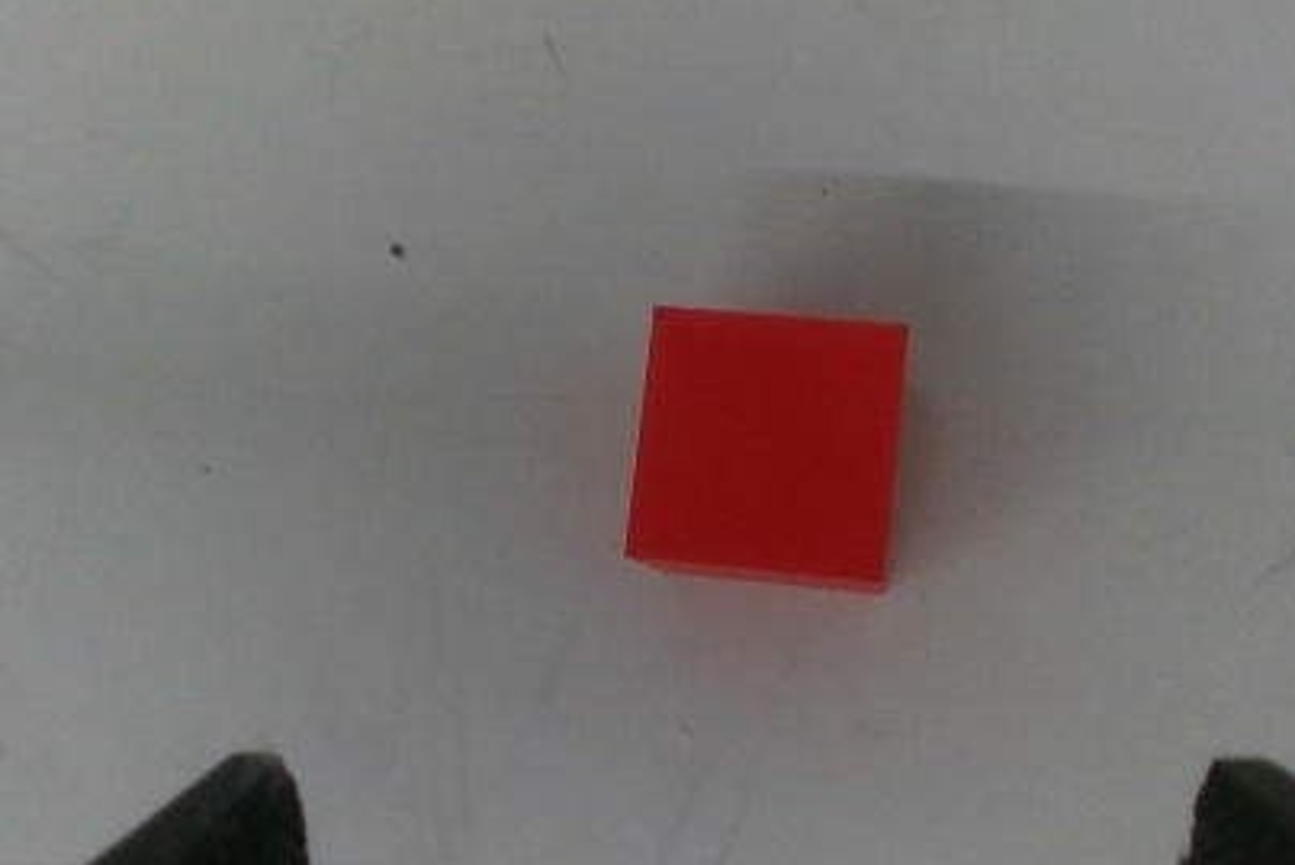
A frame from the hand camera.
<question>Measure the width of the red cube from the image. (in mm) No need to be exact. Leave out the unit.</question>
<answer>49</answer>
